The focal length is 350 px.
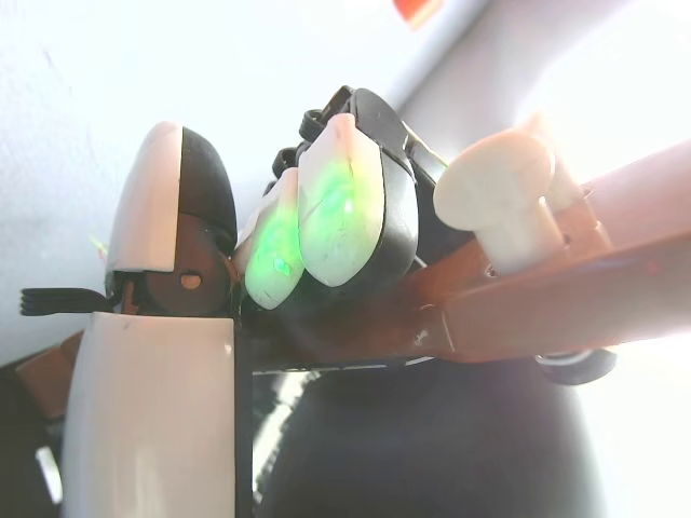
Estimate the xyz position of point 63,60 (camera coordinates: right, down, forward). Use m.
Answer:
(-0.164, -0.115, 0.185)

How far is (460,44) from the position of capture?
387 mm

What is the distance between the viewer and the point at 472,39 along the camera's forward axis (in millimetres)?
376

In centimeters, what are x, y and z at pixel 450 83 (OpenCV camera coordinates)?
(9.6, -22.7, 41.9)

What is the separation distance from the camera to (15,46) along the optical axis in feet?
0.543

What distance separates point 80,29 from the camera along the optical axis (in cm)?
17.6

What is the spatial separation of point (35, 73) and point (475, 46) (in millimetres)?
377

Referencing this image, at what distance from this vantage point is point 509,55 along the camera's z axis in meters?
0.362

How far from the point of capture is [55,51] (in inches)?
7.01

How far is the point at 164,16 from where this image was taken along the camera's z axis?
195mm

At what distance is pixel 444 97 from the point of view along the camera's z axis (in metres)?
0.433

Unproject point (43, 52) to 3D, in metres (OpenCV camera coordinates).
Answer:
(-0.166, -0.114, 0.175)

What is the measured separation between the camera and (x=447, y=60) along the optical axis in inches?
15.98
